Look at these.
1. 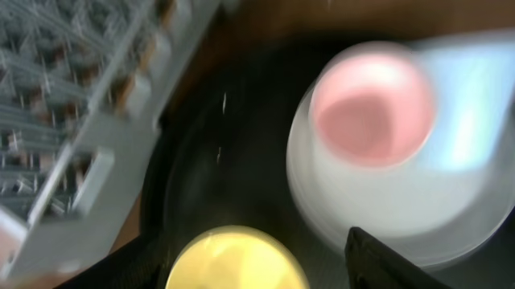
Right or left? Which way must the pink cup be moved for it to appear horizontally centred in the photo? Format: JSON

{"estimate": "left"}

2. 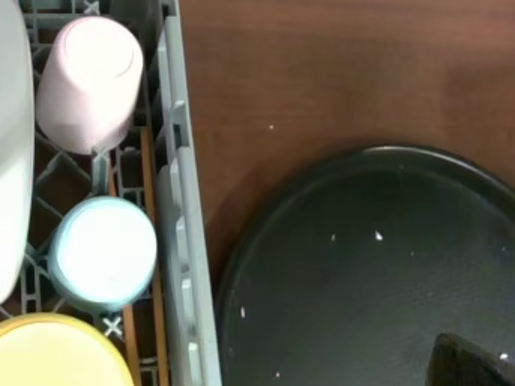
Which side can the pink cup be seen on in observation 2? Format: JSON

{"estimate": "left"}

